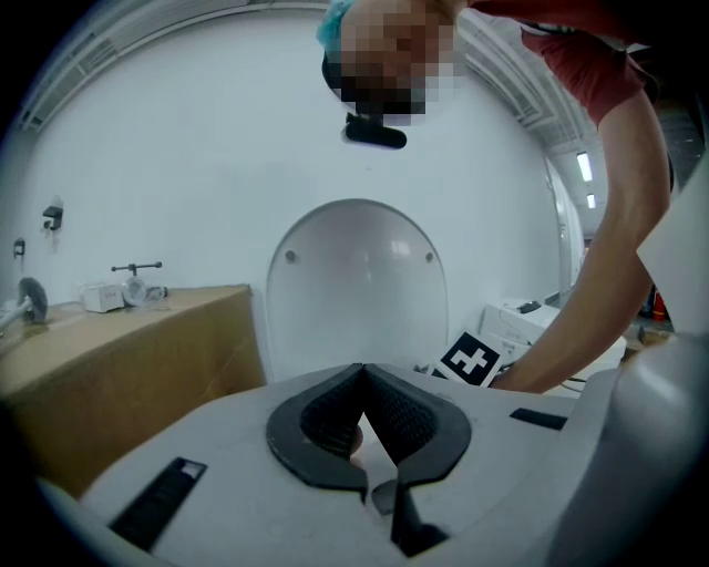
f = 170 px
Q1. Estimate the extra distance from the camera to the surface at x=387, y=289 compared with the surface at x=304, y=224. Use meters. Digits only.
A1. 0.04

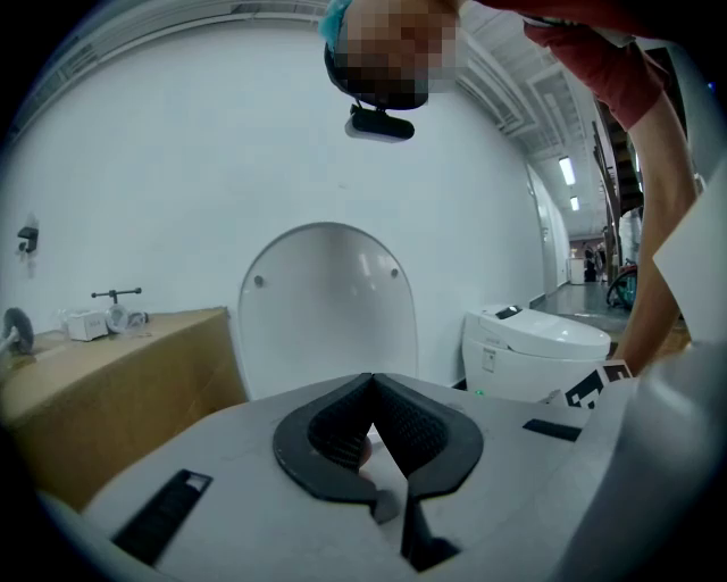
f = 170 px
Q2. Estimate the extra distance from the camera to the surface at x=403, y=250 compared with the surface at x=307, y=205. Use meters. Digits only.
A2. 0.16

